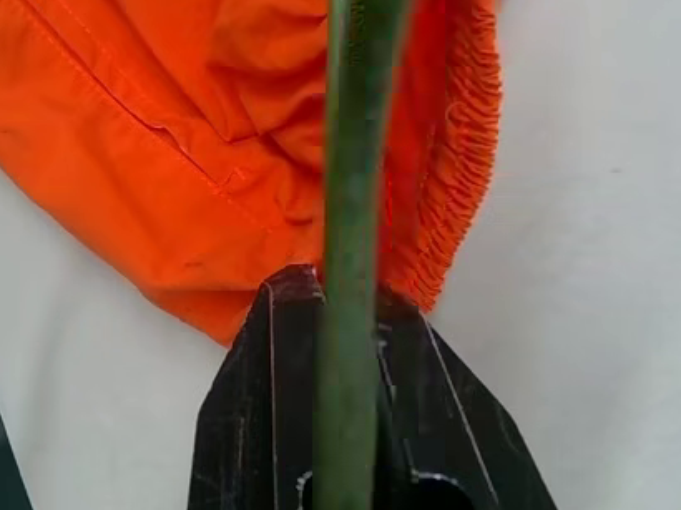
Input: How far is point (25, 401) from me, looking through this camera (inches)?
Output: Maybe 6.5 in.
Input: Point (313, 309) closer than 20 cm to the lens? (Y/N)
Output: Y.
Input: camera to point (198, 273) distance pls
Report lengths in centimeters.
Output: 13.4 cm.
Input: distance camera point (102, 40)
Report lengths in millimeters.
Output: Its depth is about 146 mm.
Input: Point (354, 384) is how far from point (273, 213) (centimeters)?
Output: About 7.8 cm apart.
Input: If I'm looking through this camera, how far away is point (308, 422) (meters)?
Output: Its depth is about 0.062 m.
